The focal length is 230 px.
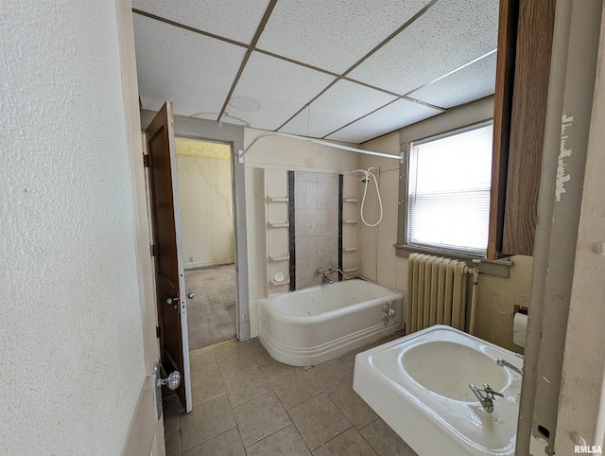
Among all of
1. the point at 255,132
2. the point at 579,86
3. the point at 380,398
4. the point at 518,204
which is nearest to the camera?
the point at 579,86

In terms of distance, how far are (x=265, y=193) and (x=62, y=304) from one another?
2210 mm

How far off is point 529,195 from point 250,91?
1.73 m

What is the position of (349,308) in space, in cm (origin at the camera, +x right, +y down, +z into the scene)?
(47, 80, 229)

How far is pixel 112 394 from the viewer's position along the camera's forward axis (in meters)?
0.46

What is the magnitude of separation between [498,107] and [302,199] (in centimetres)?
228

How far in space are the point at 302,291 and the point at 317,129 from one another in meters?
1.84

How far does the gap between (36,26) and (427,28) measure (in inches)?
56.1

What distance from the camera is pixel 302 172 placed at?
2693 millimetres

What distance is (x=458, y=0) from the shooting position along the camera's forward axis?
3.14 feet

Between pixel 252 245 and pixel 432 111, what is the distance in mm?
2145

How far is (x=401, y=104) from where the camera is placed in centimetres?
189

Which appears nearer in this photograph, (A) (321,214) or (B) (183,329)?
(B) (183,329)

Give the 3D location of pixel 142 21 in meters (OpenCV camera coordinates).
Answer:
(-0.73, -0.94, 1.05)

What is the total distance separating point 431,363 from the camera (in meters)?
1.55

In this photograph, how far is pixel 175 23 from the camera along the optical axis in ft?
3.49

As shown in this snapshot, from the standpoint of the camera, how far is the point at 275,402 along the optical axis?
171cm

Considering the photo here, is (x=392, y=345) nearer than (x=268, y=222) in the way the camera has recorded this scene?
Yes

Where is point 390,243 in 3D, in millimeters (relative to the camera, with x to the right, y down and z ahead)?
(1041, 184, 2715)

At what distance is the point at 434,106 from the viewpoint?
76.5 inches

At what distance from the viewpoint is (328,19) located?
1.05 metres

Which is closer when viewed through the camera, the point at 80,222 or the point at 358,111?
the point at 80,222

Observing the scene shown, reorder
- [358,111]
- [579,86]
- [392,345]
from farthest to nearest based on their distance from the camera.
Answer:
1. [358,111]
2. [392,345]
3. [579,86]
